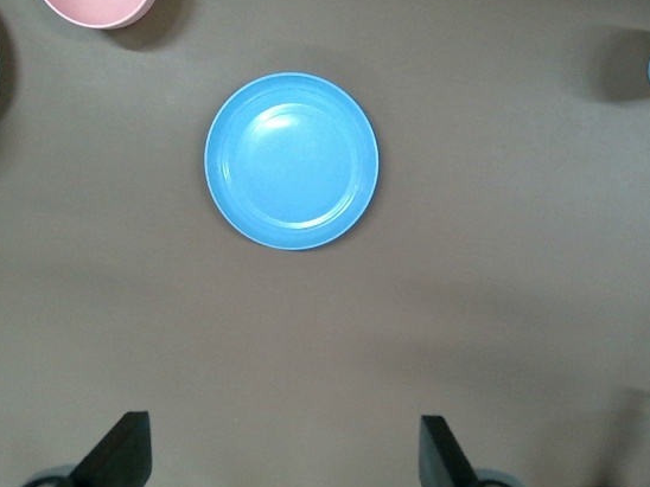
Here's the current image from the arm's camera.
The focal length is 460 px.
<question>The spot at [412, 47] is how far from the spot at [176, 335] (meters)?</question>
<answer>Around 0.454 m</answer>
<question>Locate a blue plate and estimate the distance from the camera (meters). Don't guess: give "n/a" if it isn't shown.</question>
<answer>[292, 160], 0.541 m</answer>
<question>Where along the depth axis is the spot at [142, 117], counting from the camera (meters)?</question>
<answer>Around 0.545 m</answer>
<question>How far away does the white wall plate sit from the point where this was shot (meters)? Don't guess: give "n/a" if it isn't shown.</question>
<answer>n/a</answer>
